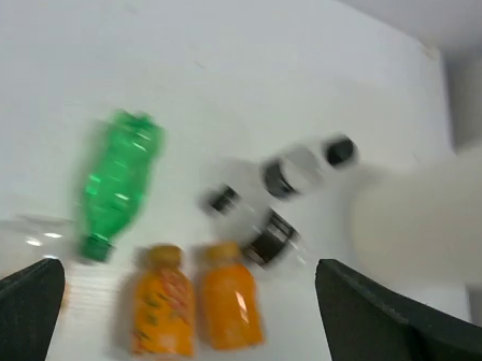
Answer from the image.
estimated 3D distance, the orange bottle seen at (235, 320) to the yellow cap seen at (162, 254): 10 centimeters.
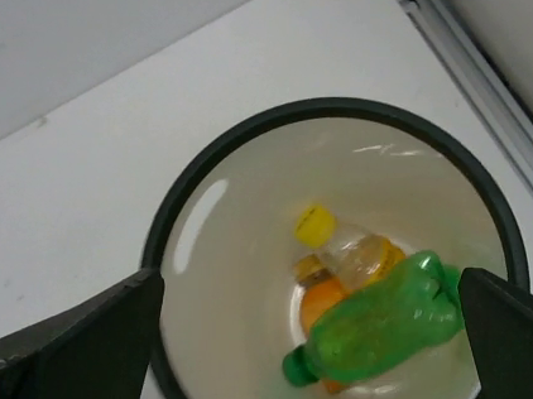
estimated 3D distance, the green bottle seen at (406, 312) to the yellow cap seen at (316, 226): 8 centimeters.
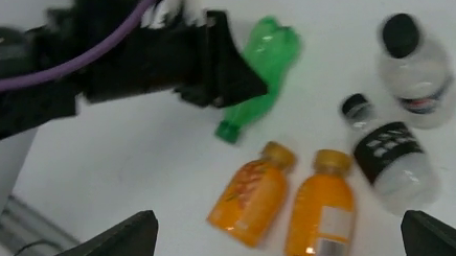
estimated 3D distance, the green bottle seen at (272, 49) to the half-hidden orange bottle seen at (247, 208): 19 centimeters.
